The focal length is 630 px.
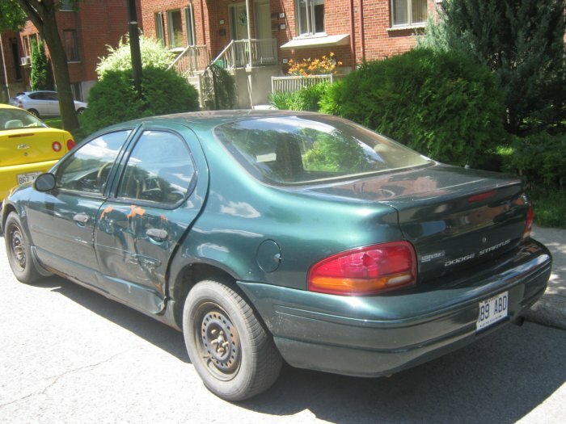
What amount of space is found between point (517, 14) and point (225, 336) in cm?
759

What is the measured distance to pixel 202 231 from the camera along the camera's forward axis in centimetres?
370

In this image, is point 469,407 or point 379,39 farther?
point 379,39

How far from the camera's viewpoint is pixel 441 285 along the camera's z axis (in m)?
3.27

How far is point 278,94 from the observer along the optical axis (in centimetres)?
1101

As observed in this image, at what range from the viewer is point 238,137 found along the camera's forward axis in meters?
4.05

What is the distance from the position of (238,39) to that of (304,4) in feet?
13.6

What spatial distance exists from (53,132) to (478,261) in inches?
280

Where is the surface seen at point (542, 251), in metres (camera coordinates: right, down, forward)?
(1.63, 0.25, 3.94)

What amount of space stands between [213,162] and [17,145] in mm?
5684

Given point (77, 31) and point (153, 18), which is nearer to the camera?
point (153, 18)

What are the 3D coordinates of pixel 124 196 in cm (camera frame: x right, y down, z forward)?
(-113, -11, 447)

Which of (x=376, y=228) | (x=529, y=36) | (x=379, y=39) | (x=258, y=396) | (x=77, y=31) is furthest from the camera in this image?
(x=77, y=31)

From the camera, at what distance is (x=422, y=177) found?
154 inches

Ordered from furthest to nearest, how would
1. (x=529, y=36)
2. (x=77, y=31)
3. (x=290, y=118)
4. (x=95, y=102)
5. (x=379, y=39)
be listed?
(x=77, y=31) → (x=379, y=39) → (x=95, y=102) → (x=529, y=36) → (x=290, y=118)

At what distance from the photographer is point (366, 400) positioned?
12.1 ft

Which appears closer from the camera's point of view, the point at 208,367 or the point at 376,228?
the point at 376,228

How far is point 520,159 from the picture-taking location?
25.1 ft

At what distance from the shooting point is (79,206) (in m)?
4.85

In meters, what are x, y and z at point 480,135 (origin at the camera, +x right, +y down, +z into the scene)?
(2.48, -0.96, 7.87)

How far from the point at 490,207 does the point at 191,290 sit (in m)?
1.84

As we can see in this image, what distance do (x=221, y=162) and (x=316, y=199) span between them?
75 centimetres

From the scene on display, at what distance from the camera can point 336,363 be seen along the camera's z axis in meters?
3.17
